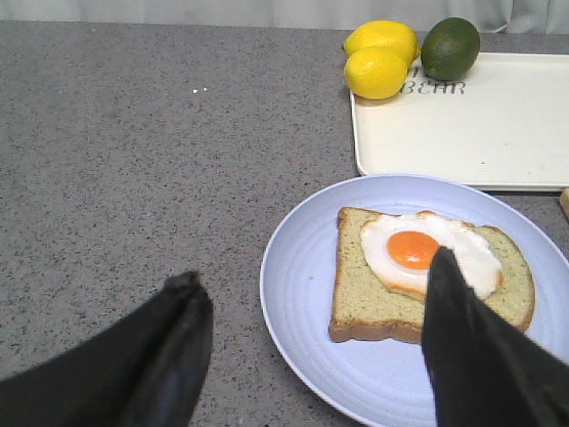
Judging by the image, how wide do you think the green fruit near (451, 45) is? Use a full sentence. The real width of the green fruit near (451, 45) is roughly 6.6 centimeters.
